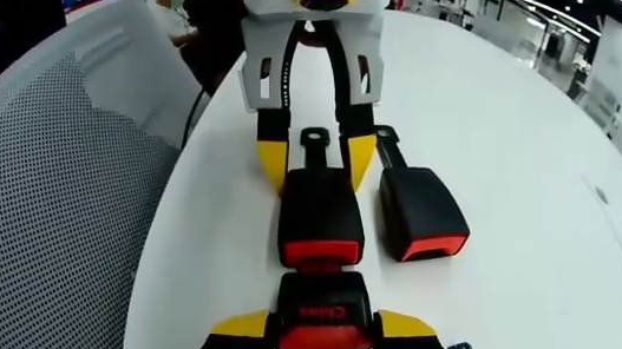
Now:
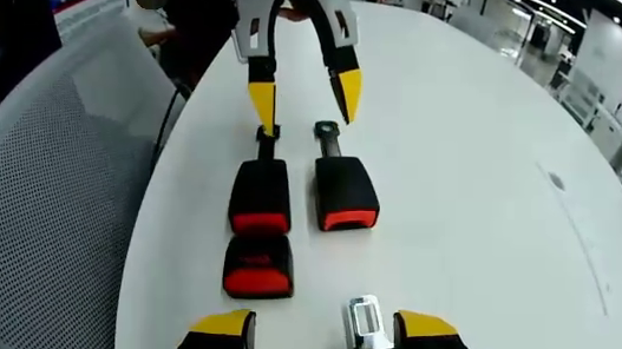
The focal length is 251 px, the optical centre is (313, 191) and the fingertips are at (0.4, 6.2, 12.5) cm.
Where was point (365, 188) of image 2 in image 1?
[449, 207]
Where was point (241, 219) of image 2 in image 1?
[295, 249]
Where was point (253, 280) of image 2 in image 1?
[322, 337]
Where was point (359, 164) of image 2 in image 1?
[434, 177]
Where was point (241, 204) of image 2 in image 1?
[293, 228]
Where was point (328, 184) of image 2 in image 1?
[407, 202]
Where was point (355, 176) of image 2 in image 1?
[435, 192]
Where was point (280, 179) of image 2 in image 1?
[345, 195]
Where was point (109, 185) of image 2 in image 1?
[118, 192]
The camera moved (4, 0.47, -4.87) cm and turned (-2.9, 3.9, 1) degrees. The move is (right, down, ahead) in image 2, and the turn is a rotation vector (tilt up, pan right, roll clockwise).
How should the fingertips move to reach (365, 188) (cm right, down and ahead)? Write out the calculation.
In image 1: (449, 207)
Lens distortion: too large to triangulate
Depth ≈ 21.5 cm
Right of the camera = (x - centre x) * depth / focal length = (365 - 313) * 21.5 / 251 = 4.5 cm
Down from the camera = (y - centre y) * depth / focal length = (188 - 191) * 21.5 / 251 = -0.3 cm
From the fingertips = (right, down, depth) - fingertips = (4.5, -0.3, 21.5) - (0.4, 6.2, 12.5) = (4.1, -6.5, 9.0) cm
Would closing now pinch that exact spot? no
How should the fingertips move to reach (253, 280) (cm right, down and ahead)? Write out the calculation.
In image 1: (322, 337)
Lens distortion: too large to triangulate
Depth ≈ 16.5 cm
Right of the camera ≈ -4.3 cm
Down from the camera ≈ 6.2 cm
From the fingertips = (right, down, depth) - fingertips = (-4.3, 6.2, 16.5) - (0.4, 6.2, 12.5) = (-4.7, 0.0, 4.0) cm
Would closing now pinch that exact spot? no
